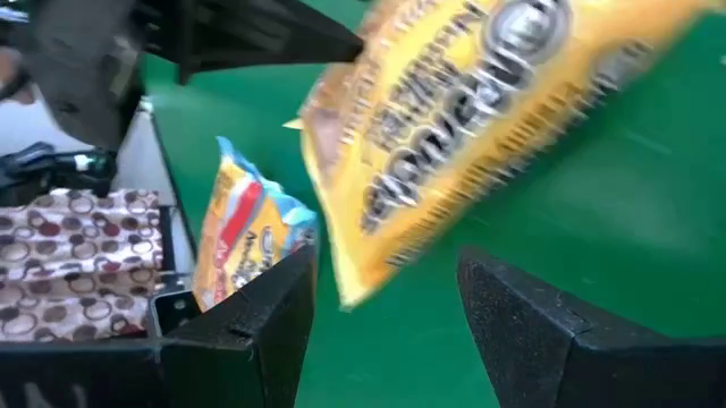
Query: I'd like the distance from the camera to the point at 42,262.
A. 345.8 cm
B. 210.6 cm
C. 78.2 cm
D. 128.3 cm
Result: B
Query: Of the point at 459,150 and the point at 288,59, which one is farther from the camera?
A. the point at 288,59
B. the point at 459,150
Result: A
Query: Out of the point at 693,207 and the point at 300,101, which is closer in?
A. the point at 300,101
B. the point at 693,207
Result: B
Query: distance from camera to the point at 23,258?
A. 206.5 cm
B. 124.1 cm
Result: A
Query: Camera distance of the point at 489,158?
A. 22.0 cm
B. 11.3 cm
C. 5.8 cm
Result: B
